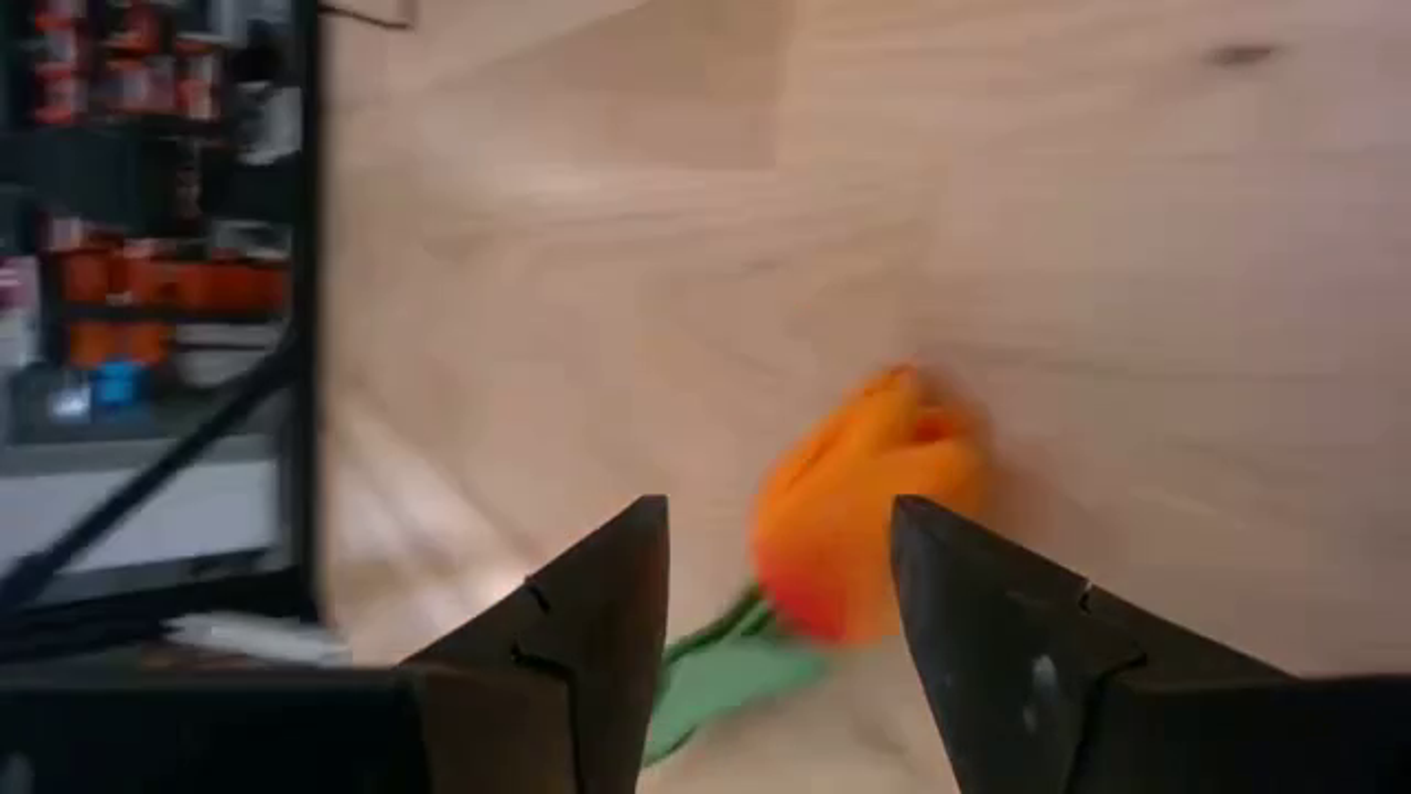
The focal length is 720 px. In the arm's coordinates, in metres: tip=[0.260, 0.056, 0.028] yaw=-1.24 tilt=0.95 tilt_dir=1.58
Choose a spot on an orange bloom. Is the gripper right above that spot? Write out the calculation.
Orange bloom: at (856, 506)
Spot straight below the gripper: (829, 512)
Error right in the image: about 0.003 m
Error up in the image: about 0.001 m
Image right, in the arm's axes = (cos(yaw), sin(yaw)) = (cos(-1.24), sin(-1.24)) = (0.325, -0.946)
Image up, in the arm's axes = (-sin(yaw), cos(yaw)) = (0.946, 0.325)
Move = error right * image right + error up * image up = 0.003 * (0.325, -0.946) + 0.001 * (0.946, 0.325) = (0.002, -0.003) m
New position = tip + move = (0.260, 0.056) + (0.002, -0.003) = (0.262, 0.053) m
Length of the move = sqrt(0.002^2 + (-0.003)^2) = 0.004 m
Lined up (within 0.02 m)? 0.004 < 0.02, so yes
